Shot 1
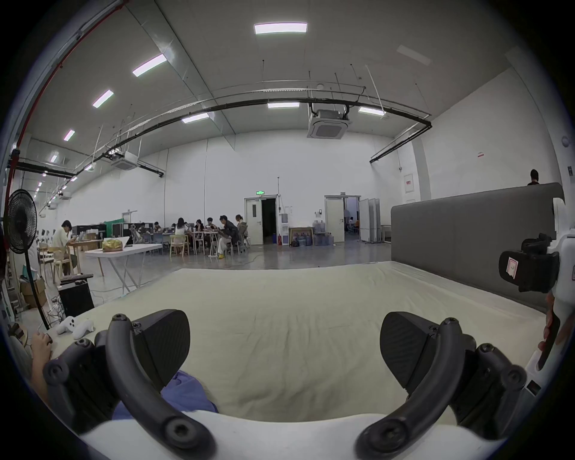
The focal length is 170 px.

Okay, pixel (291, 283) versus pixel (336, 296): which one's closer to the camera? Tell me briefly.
Pixel (336, 296).
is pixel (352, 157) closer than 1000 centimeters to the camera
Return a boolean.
true
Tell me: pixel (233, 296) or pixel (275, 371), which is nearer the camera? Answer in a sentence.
Pixel (275, 371) is closer to the camera.
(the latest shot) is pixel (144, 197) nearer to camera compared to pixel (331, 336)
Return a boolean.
false
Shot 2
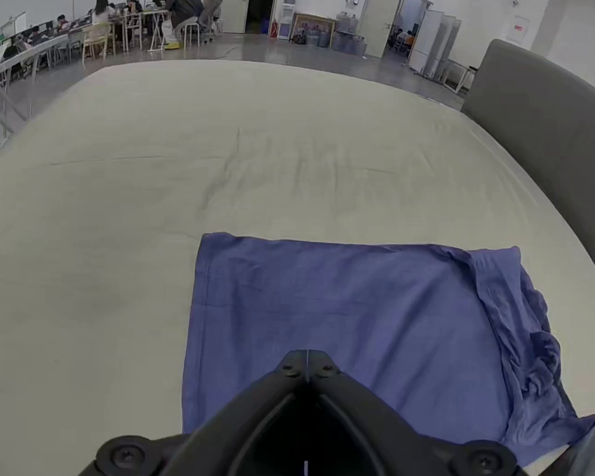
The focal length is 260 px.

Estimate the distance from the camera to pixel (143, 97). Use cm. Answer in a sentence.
That's 62.9 centimeters.
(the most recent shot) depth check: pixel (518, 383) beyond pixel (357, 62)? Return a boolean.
false
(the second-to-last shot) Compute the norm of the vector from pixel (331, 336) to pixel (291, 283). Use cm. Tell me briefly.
Close to 57.1 centimeters.
